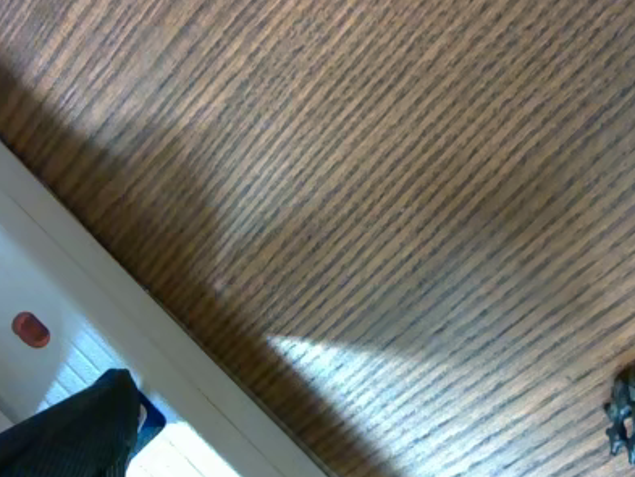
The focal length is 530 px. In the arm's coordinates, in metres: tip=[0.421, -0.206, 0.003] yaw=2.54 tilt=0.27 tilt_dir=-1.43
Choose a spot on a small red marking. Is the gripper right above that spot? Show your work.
Small red marking: pixel (31, 329)
Spot straight below the gripper: (402, 366)
Offset right in the picture ≈ -0.068 m
Offset up in the picture ≈ 0.011 m
Picture right, in the arm's axes = (cos(yaw), sin(yaw)) = (cos(2.54), sin(2.54)) = (-0.824, 0.566)
Picture up, in the arm's axes = (-sin(yaw), cos(yaw)) = (-0.566, -0.824)
Move = offset right × picture right + offset up × picture up = -0.068 × (-0.824, 0.566) + 0.011 × (-0.566, -0.824) = (0.050, -0.048) m
New position = tip + move = (0.421, -0.206) + (0.050, -0.048) = (0.471, -0.254) m
Distance to move = √(0.050² + (-0.048)²) = 0.069 m
Lined up (within 0.02 m)? 0.069 ≥ 0.02, so no
